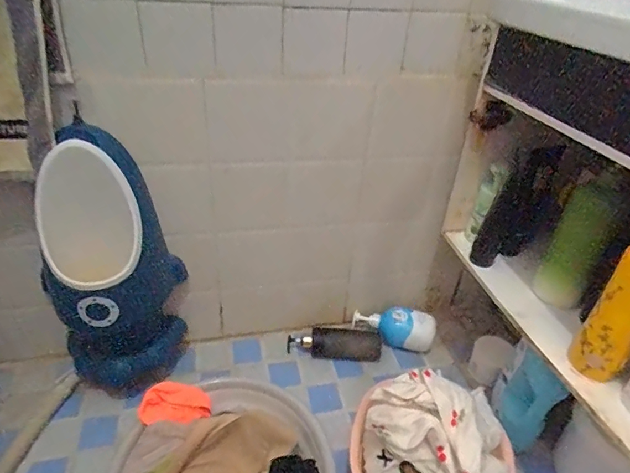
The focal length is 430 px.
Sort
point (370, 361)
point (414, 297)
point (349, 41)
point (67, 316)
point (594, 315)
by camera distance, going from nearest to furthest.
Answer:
point (594, 315)
point (349, 41)
point (67, 316)
point (370, 361)
point (414, 297)

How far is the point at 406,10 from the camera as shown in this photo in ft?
2.556

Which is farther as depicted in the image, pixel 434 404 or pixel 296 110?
pixel 296 110

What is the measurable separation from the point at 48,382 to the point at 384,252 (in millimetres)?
799

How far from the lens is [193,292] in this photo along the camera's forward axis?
990 mm

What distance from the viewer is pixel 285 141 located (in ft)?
2.815

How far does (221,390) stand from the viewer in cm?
79.2

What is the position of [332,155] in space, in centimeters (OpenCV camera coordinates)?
(3.7, -16.7, 90.1)

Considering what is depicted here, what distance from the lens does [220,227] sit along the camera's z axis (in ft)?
3.037

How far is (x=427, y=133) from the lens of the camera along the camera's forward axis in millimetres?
922

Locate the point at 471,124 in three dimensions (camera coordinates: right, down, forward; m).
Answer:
(0.290, -0.206, 0.805)

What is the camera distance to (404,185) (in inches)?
38.89

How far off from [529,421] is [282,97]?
760 millimetres

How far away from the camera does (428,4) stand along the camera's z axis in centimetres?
77.9

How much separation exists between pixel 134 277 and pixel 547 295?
810 mm

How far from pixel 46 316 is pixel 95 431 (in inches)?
10.19

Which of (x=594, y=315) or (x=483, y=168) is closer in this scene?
(x=594, y=315)

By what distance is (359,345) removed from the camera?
3.464 feet

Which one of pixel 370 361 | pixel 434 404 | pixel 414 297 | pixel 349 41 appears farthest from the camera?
pixel 414 297

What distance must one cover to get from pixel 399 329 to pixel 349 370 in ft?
0.502

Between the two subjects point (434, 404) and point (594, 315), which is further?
point (434, 404)

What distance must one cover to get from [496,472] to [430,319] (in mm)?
396

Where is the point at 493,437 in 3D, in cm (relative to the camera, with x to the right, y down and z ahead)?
(31.6, 35.6, 76.3)
